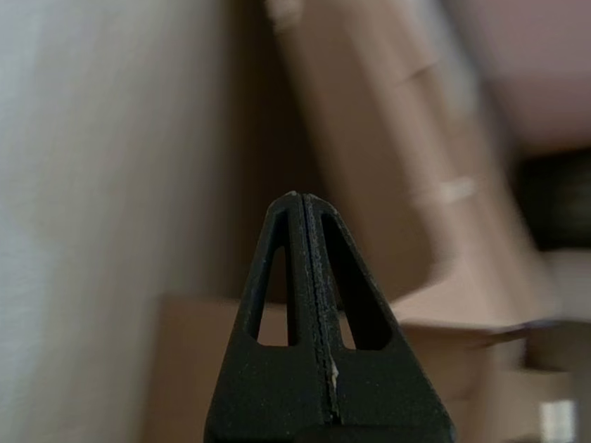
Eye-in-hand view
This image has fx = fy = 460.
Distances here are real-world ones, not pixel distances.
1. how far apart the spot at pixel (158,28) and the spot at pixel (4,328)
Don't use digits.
sixteen centimetres
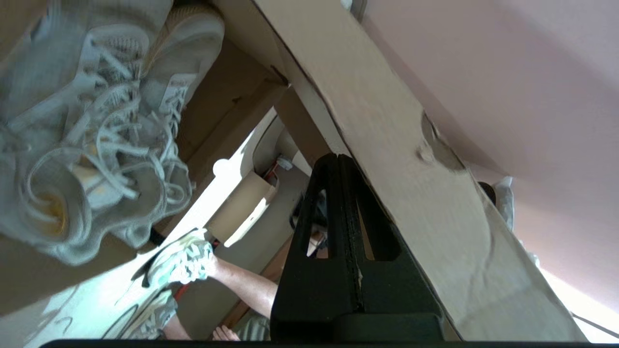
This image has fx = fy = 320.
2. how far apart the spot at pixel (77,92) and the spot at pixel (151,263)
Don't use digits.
eighty centimetres
